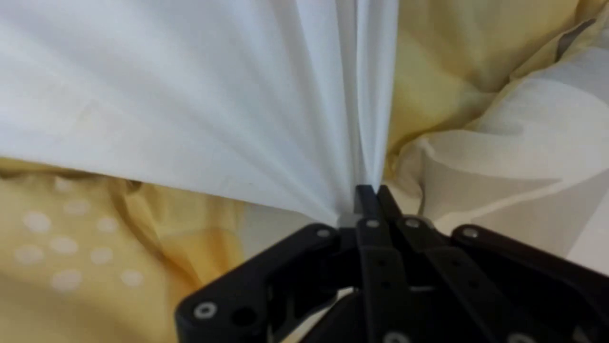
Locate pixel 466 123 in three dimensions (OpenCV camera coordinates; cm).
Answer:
(13.4, -4.2, 29.2)

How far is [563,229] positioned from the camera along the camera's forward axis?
23.0cm

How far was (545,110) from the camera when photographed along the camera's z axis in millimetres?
226

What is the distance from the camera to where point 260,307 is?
0.290ft

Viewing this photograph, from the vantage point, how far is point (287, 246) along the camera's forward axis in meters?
0.112

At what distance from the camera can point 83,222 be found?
0.938 feet

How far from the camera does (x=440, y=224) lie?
0.256 m

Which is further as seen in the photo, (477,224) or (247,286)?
(477,224)

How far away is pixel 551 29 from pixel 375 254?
0.971 ft

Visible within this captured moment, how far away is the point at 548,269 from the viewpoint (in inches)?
3.96

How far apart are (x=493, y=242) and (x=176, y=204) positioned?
250mm

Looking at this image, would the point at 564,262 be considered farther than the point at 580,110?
No

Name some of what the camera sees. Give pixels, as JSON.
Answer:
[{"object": "sheet", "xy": [228, 90]}]

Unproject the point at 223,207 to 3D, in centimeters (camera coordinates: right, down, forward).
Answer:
(-7.2, 3.0, 30.3)

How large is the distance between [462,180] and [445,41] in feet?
0.376

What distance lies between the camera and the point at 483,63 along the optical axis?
11.40 inches

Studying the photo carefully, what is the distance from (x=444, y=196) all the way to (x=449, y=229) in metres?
0.024

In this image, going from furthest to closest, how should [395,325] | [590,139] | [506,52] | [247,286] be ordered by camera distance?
[506,52] → [590,139] → [247,286] → [395,325]
